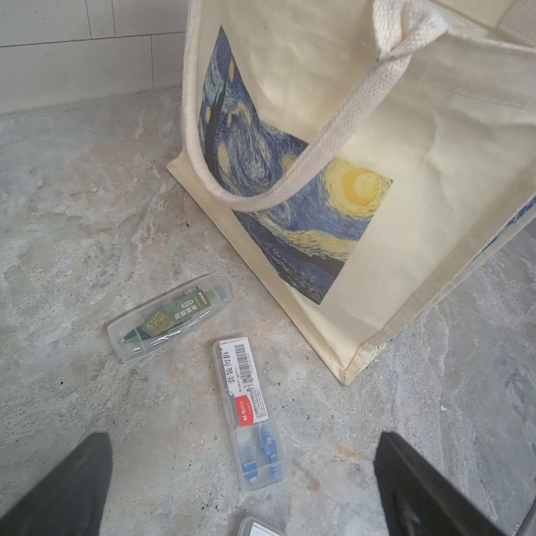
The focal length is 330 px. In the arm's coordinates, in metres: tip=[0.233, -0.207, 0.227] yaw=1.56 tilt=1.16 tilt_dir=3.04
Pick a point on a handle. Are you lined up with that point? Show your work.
Handle: pixel (409, 23)
Spot straight below the gripper: (191, 505)
Error right in the image ≈ 0.059 m
Error up in the image ≈ 0.141 m
Image right, in the arm's axes = (cos(yaw), sin(yaw)) = (cos(1.56), sin(1.56)) = (0.011, 1.000)
Image up, in the arm's axes = (-sin(yaw), cos(yaw)) = (-1.000, 0.011)
Move = error right · image right + error up · image up = 0.059 · (0.011, 1.000) + 0.141 · (-1.000, 0.011) = (-0.140, 0.061) m
New position = tip + move = (0.233, -0.207) + (-0.140, 0.061) = (0.093, -0.146) m
Distance to move = √((-0.140)² + 0.061²) = 0.153 m
Lined up (within 0.02 m)? 0.153 ≥ 0.02, so no
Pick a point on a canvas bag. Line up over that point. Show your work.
Canvas bag: pixel (405, 94)
Spot straight below the gripper: (191, 505)
Error right in the image ≈ 0.078 m
Error up in the image ≈ 0.149 m
Image right, in the arm's axes = (cos(yaw), sin(yaw)) = (cos(1.56), sin(1.56)) = (0.011, 1.000)
Image up, in the arm's axes = (-sin(yaw), cos(yaw)) = (-1.000, 0.011)
Move = error right · image right + error up · image up = 0.078 · (0.011, 1.000) + 0.149 · (-1.000, 0.011) = (-0.148, 0.080) m
New position = tip + move = (0.233, -0.207) + (-0.148, 0.080) = (0.085, -0.127) m
Distance to move = √((-0.148)² + 0.080²) = 0.168 m
Already lined up (within 0.02 m)? 0.168 ≥ 0.02, so no
